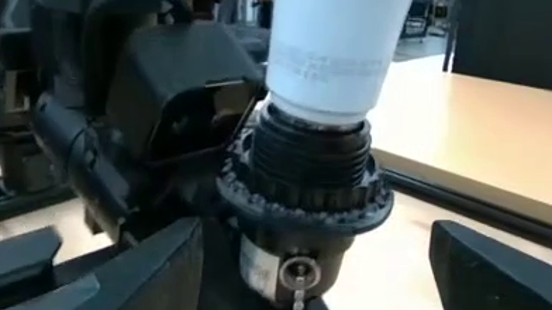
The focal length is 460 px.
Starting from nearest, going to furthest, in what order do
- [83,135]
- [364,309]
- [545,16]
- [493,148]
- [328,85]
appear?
[328,85]
[83,135]
[364,309]
[493,148]
[545,16]

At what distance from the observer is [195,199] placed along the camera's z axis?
174 mm

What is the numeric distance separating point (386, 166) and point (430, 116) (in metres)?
0.25

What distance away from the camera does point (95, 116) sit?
203 millimetres

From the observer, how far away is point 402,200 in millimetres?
580

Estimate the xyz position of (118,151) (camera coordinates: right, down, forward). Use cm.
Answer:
(-6.4, -0.1, 18.4)

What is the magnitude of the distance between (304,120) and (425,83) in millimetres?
1133

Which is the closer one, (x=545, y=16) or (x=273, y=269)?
(x=273, y=269)

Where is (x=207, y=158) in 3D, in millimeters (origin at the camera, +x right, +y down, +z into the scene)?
(-27, 1, 182)

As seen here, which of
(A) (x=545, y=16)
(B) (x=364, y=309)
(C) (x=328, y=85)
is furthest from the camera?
(A) (x=545, y=16)

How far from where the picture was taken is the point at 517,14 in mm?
1209

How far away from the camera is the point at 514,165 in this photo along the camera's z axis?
677 millimetres

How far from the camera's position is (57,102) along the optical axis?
218 mm

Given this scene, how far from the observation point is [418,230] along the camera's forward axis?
0.51 metres

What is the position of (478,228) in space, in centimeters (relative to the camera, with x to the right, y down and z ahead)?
(23.4, 8.6, 52.3)

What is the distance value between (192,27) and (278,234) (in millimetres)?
91

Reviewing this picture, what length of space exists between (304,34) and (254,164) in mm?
43

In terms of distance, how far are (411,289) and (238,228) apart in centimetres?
30.9

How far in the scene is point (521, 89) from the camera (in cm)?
118.4

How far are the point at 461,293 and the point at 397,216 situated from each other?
46.4cm

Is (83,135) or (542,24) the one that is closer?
(83,135)

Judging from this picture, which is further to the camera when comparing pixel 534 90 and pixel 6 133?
pixel 534 90

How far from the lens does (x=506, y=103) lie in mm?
1034
